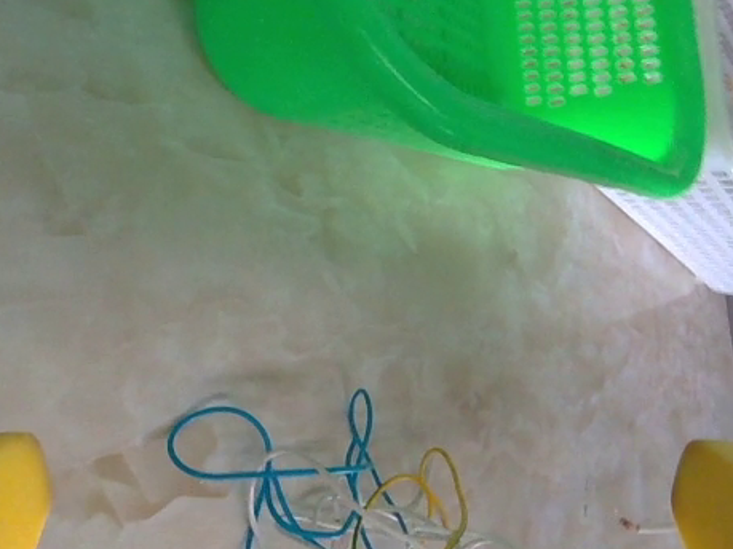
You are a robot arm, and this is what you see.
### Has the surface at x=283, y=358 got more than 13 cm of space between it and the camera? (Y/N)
Y.

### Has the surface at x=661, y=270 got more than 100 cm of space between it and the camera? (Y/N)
N.

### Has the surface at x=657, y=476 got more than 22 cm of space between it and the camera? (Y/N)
Y.

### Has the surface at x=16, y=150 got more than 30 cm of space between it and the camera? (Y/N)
N.

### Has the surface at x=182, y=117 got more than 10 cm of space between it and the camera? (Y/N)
Y.

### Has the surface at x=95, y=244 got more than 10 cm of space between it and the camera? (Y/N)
Y.

